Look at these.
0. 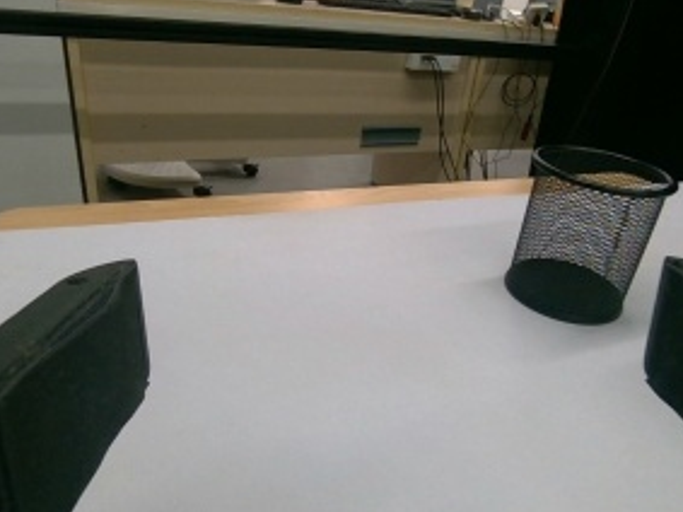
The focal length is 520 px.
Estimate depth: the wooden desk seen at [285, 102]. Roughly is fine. About 149 cm.
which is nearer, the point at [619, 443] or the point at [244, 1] The point at [619, 443].
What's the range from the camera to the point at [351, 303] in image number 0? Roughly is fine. About 35 cm.
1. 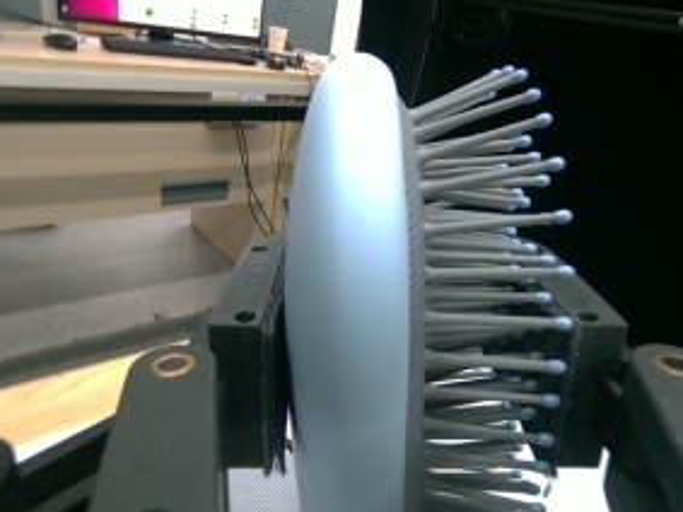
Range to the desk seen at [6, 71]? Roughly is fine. About 107 cm.
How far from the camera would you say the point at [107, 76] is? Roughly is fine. About 121 cm.
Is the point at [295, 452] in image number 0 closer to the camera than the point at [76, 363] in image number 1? Yes.
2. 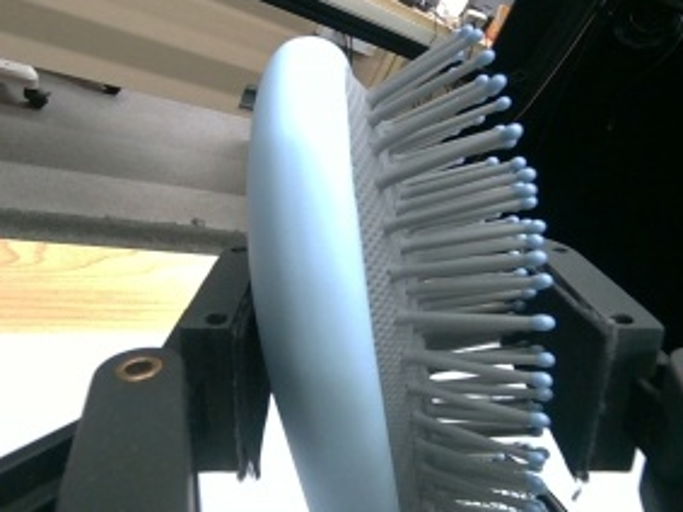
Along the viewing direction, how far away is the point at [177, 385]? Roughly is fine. About 7 cm.
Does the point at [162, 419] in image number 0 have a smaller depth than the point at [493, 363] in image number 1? No.
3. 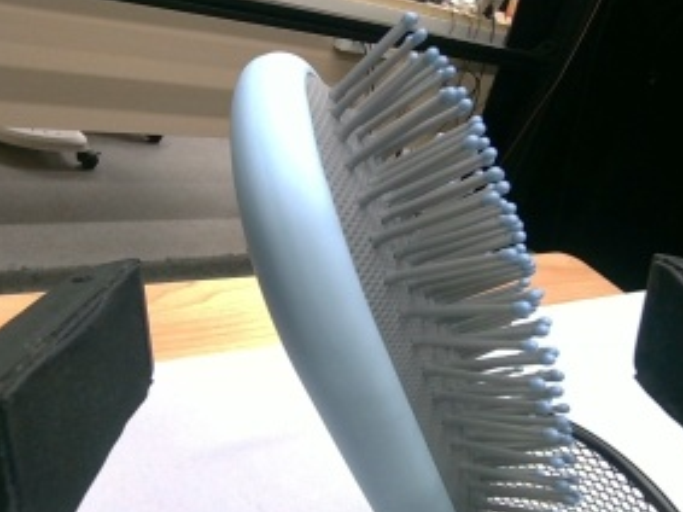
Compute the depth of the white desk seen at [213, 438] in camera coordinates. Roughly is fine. About 25 cm.
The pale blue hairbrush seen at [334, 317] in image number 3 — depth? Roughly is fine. About 7 cm.
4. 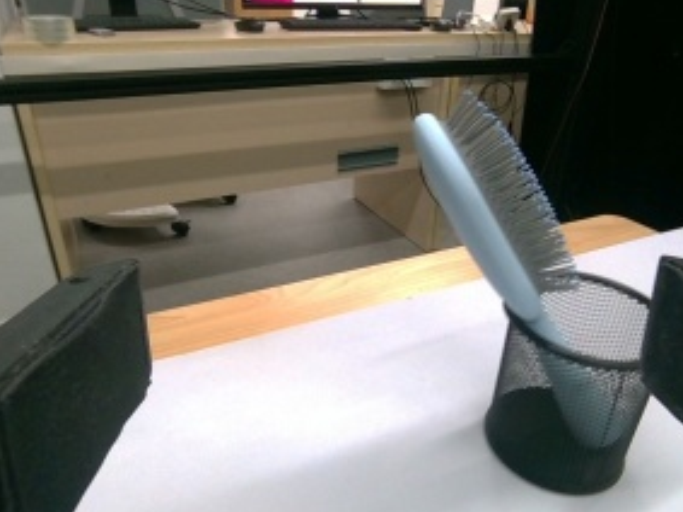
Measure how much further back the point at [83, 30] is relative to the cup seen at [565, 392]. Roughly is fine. About 101 cm.
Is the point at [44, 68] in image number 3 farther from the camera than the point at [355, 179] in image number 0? No.
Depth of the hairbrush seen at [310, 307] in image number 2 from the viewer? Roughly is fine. About 7 cm.
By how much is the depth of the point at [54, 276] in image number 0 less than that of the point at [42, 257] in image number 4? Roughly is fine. 95 cm.
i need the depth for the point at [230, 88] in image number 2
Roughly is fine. About 132 cm.
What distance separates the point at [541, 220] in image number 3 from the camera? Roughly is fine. About 146 cm.
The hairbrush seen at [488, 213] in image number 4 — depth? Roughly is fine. About 23 cm.
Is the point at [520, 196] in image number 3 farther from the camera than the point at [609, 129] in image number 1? Yes.
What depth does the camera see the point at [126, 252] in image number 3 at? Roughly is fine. About 137 cm.
